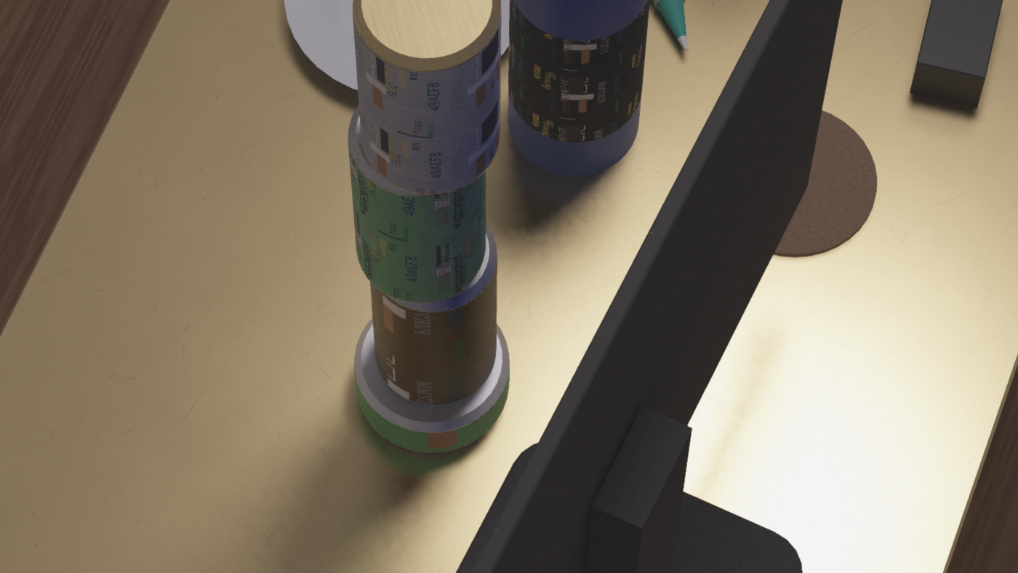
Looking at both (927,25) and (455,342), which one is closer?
(455,342)

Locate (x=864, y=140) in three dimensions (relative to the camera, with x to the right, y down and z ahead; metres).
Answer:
(0.205, -0.084, 1.848)

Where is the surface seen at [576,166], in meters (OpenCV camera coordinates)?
(0.039, -0.069, 1.824)

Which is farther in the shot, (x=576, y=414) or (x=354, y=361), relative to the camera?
(x=354, y=361)

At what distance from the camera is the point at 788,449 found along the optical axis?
1.759m

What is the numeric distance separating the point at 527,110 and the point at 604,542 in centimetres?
38.8

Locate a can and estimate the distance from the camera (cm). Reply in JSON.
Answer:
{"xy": [428, 89], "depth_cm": 142.1}

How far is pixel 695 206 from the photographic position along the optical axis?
4.522ft

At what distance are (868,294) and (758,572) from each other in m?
0.185

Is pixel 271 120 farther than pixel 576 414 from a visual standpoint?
Yes

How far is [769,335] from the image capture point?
1.791m

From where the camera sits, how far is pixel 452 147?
1471 millimetres

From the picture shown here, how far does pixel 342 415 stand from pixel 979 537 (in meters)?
0.897

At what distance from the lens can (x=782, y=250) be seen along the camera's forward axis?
1810 millimetres

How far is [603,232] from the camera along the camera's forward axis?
1819mm

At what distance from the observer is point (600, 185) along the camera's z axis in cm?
183.3

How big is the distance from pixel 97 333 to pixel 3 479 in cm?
10.0

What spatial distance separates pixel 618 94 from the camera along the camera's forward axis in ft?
5.796
